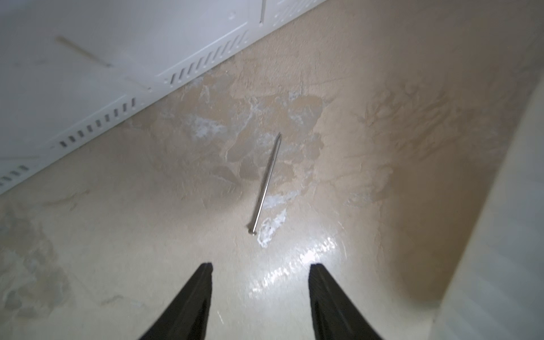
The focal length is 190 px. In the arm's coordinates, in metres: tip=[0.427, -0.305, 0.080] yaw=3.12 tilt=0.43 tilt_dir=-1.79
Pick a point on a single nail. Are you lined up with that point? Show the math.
Single nail: pixel (266, 182)
Going straight down, the gripper lands at: (259, 231)
Error right in the image: about 0.006 m
Error up in the image: about 0.037 m
Image right, in the arm's axes = (cos(yaw), sin(yaw)) = (cos(3.12), sin(3.12)) = (-1.000, 0.022)
Image up, in the arm's axes = (-sin(yaw), cos(yaw)) = (-0.022, -1.000)
Move = error right * image right + error up * image up = 0.006 * (-1.000, 0.022) + 0.037 * (-0.022, -1.000) = (-0.007, -0.037) m
Goal = tip + move = (0.427, -0.305) + (-0.007, -0.037) = (0.420, -0.342) m
Length of the move = sqrt((-0.007)^2 + (-0.037)^2) = 0.038 m
Lined up (within 0.02 m)? 0.038 >= 0.02, so no
